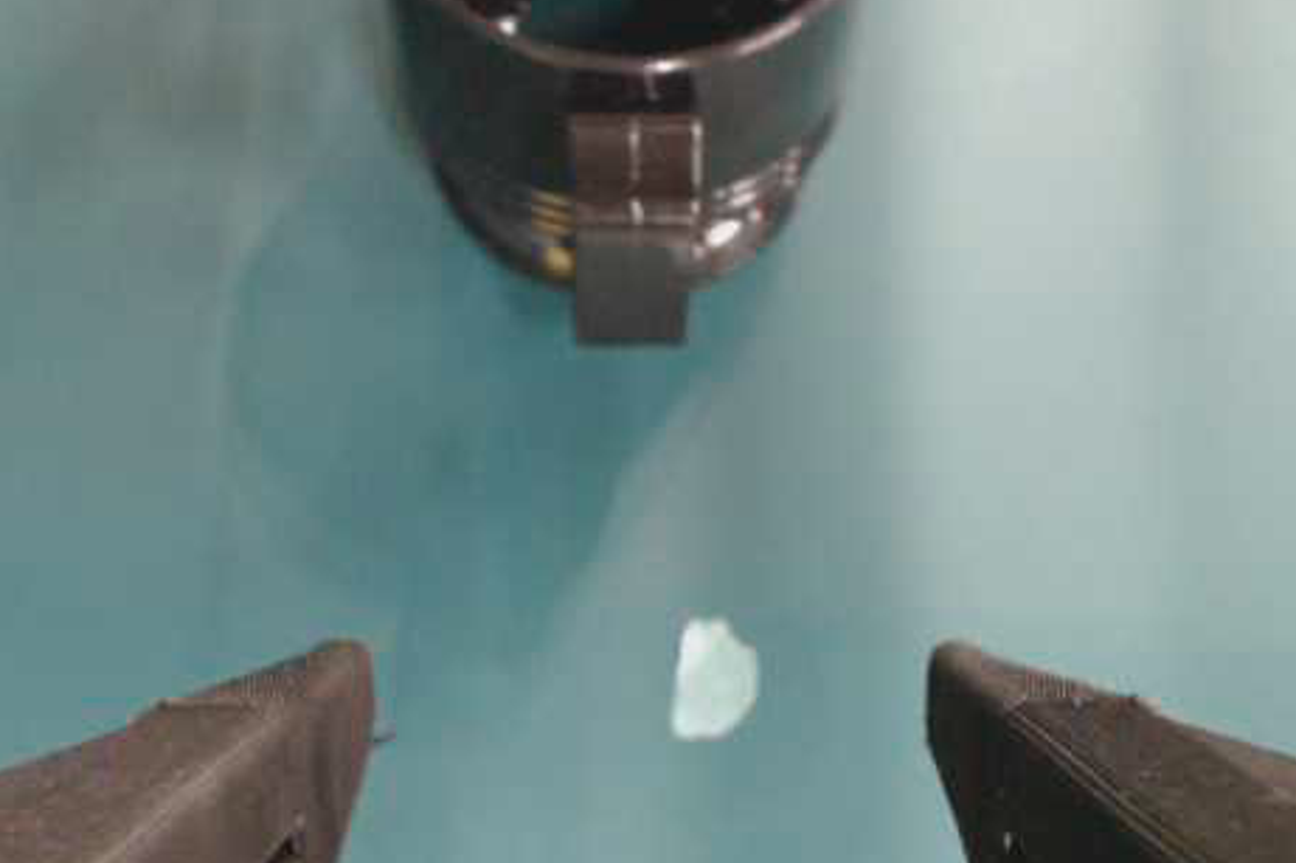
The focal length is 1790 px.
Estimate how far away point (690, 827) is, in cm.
25.8
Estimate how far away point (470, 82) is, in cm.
23.5
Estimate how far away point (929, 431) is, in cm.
28.0
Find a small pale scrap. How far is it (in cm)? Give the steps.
Position in the image: (721, 670)
Opposite edges: (715, 619), (715, 737)
Apparent size = 737 - 619 = 118 px
True size: about 1.8 cm
Distance = focal length * true size / apparent size = 1790 * 1.8 / 118 = 27.3 cm
